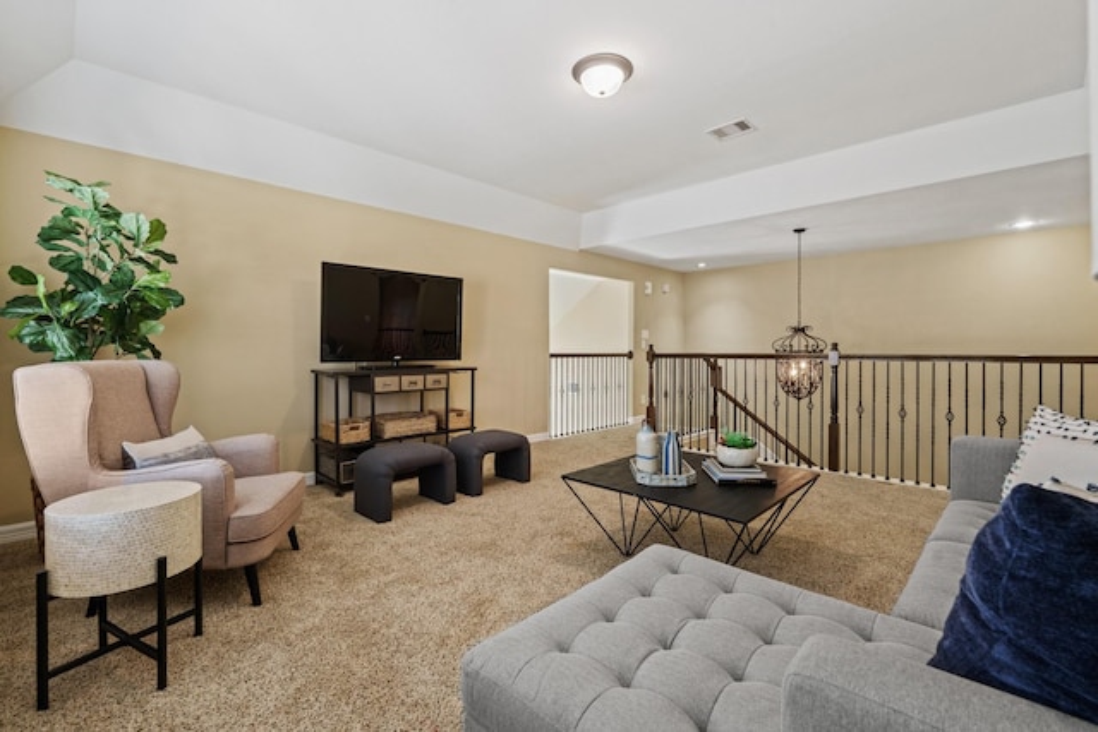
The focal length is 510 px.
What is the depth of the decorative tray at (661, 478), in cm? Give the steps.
Opposite edges: (630, 472), (697, 475)
Physical size: about 32.4 cm
Apparent size = sqrt((697 - 630)^2 + (475 - 472)^2) = 67 px
Depth = focal length * physical size / apparent size = 510 * 32.4 / 67 = 246.6 cm
